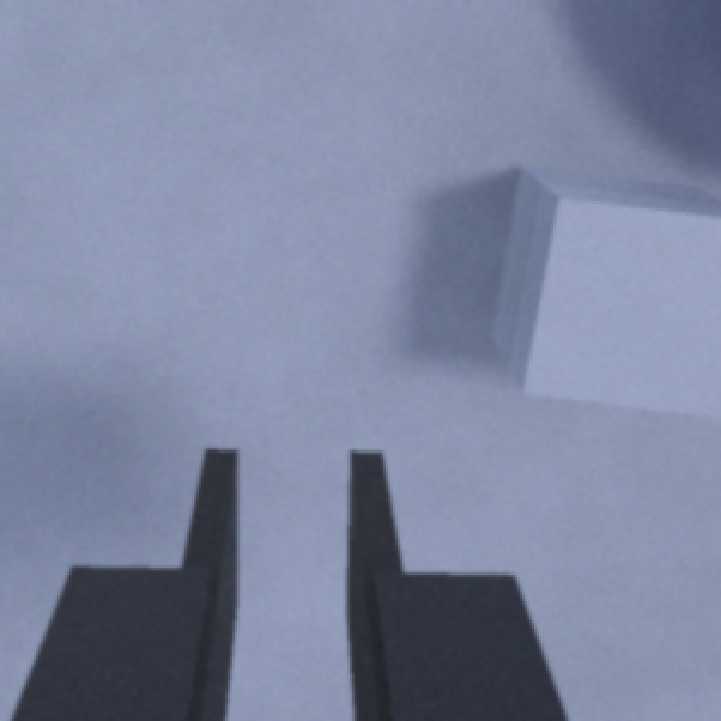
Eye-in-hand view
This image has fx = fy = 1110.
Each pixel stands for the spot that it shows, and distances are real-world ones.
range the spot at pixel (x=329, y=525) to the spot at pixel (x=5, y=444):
69 mm.
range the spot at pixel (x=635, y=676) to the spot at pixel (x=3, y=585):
136 mm.
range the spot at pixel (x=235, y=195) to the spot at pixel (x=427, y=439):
63 mm.
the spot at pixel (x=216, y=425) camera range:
225 mm.
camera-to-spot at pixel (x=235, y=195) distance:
210 mm.
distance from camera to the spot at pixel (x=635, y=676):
247 mm.
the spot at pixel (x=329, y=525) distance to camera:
233 mm.
